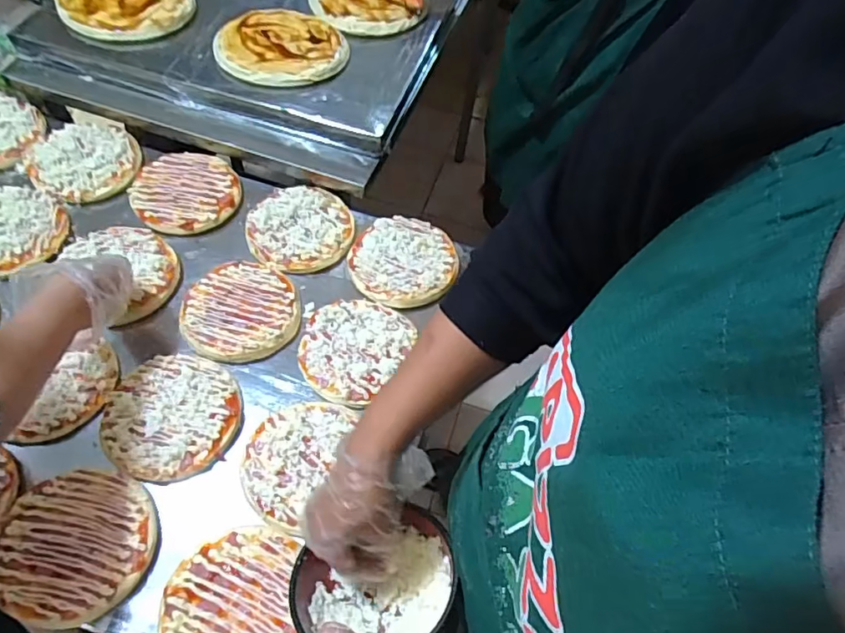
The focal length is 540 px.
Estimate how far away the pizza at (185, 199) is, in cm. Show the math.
Edges: (127, 194), (242, 194)
Physical span ≈ 17.0 cm
Span in the image = 242 − 127 = 115 px
Depth = focal length × physical span / span in the image = 540 × 17.0 / 115 = 79.8 cm
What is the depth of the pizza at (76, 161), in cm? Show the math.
Edges: (24, 160), (143, 160)
Physical span ≈ 17.8 cm
Span in the image = 143 − 24 = 119 px
Depth = focal length × physical span / span in the image = 540 × 17.8 / 119 = 80.8 cm
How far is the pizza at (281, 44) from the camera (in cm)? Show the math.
Edges: (212, 48), (349, 48)
Physical span ≈ 22.0 cm
Span in the image = 349 − 212 = 137 px
Depth = focal length × physical span / span in the image = 540 × 22.0 / 137 = 86.7 cm
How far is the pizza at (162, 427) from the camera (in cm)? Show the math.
Edges: (99, 422), (242, 421)
Physical span ≈ 16.3 cm
Span in the image = √((242 − 99)² + (422 − 421)²) = 143 px
Depth = focal length × physical span / span in the image = 540 × 16.3 / 143 = 61.6 cm
